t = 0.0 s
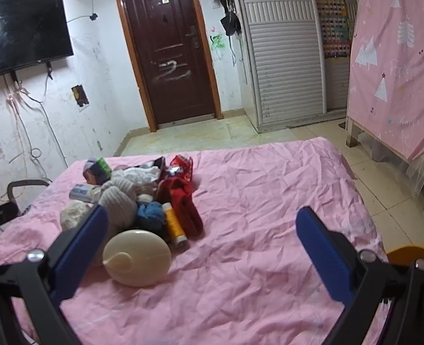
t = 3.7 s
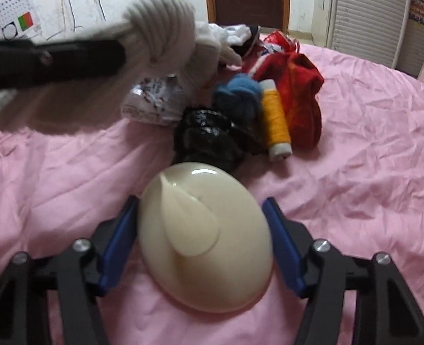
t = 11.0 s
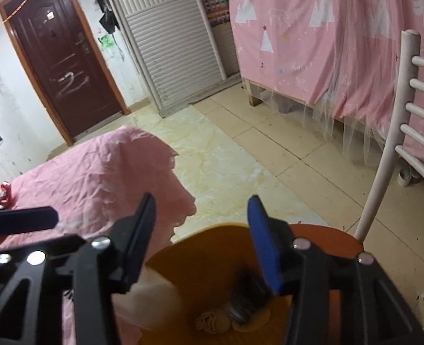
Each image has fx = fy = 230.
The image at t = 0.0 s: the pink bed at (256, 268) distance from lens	20.6 cm
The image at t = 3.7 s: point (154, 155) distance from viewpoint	15.3 cm
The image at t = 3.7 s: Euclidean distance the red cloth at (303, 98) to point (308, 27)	254.8 cm
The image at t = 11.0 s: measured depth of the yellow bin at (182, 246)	31.5 cm
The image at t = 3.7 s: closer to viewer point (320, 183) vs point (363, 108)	point (320, 183)
